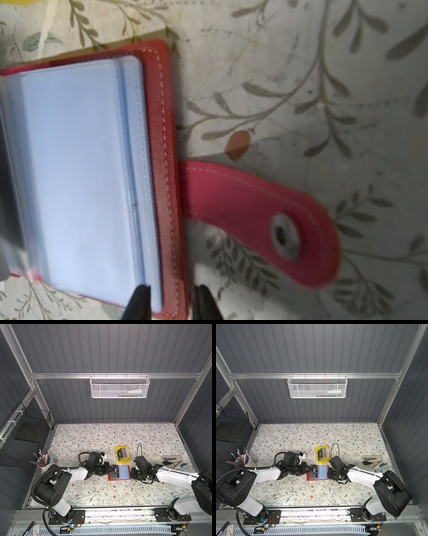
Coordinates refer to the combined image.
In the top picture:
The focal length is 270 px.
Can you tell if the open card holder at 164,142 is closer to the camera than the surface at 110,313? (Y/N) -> Y
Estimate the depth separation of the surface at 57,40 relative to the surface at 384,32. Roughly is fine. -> 28mm
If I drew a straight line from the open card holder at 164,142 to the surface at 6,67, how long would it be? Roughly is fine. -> 95mm
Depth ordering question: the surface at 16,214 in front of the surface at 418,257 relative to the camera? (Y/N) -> N
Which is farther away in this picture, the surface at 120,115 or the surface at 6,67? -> The surface at 6,67
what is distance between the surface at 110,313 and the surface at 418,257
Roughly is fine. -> 124mm
